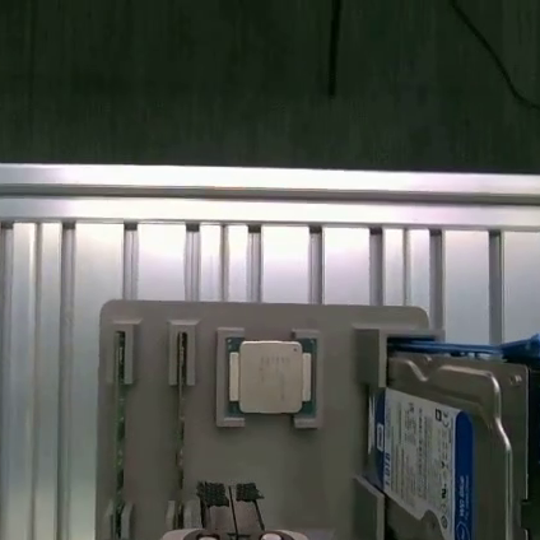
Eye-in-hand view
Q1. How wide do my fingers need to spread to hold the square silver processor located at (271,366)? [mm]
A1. 38

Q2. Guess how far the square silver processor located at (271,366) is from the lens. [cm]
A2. 30.1

